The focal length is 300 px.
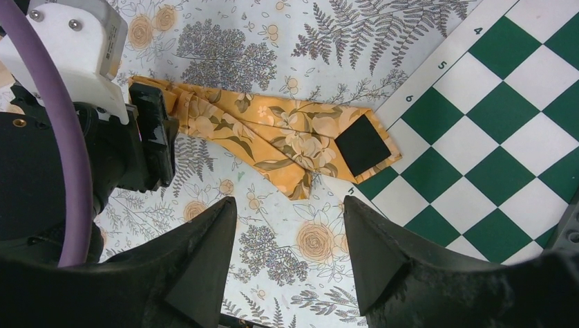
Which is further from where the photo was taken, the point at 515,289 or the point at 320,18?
the point at 320,18

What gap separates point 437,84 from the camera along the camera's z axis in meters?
0.258

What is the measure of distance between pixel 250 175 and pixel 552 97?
0.275 m

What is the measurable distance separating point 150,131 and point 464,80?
26.3 centimetres

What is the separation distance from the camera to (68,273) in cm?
4.2

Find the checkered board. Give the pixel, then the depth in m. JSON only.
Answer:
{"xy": [506, 135], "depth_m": 0.243}

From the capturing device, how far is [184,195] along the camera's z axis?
363 mm

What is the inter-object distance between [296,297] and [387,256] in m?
0.267

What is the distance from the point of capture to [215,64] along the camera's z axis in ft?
1.101

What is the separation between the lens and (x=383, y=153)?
0.275 metres

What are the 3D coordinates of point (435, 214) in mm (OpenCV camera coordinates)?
(131, 46, 266)

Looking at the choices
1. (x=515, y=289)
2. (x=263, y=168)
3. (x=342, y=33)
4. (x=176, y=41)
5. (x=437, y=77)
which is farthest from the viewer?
(x=176, y=41)

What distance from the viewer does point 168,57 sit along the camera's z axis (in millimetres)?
357

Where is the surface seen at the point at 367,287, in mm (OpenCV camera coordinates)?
(28, 43, 104)

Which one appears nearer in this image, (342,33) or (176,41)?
(342,33)

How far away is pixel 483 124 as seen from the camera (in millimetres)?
248

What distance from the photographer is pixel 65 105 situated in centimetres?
12.3

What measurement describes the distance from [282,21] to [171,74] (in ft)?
0.490
